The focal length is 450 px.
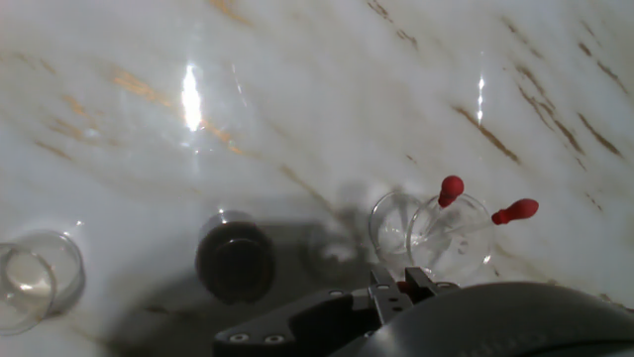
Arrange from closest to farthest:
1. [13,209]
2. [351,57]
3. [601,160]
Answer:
[13,209] → [351,57] → [601,160]

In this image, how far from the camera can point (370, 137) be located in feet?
1.33

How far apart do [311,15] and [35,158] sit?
24.5 cm

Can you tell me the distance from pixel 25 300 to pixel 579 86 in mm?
532

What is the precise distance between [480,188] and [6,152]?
40.2 cm

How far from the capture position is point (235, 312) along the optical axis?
1.254ft

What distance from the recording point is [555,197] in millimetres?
458

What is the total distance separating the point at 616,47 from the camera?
464 mm

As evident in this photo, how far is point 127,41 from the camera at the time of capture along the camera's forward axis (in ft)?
1.15

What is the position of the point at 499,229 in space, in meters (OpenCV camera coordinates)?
(0.175, 0.049, 0.445)

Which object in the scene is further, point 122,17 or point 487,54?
point 487,54

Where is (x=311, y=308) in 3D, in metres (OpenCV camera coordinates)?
(-0.003, 0.036, 0.126)

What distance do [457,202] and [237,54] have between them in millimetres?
235

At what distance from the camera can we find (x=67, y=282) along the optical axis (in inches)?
13.67

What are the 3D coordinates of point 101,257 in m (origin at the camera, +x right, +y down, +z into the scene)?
(-0.174, 0.060, 0.353)

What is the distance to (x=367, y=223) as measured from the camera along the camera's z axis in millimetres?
408

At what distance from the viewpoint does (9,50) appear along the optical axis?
329 millimetres

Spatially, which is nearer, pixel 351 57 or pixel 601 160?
pixel 351 57

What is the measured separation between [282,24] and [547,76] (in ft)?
0.88

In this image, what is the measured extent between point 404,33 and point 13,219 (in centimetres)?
35.3

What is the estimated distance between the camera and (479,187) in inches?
17.14

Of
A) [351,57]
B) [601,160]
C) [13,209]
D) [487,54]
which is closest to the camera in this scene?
[13,209]
